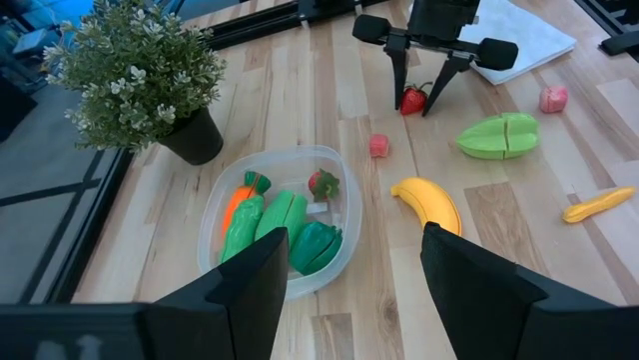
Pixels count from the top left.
1. With y pointing up, when moving the mouse from the small strawberry at pixel (413, 100) to the banana, is the vertical offset negative or positive?
negative
2. Which has less clearance from the photo's bottom edge, the banana or the small strawberry at pixel (413, 100)?
the banana
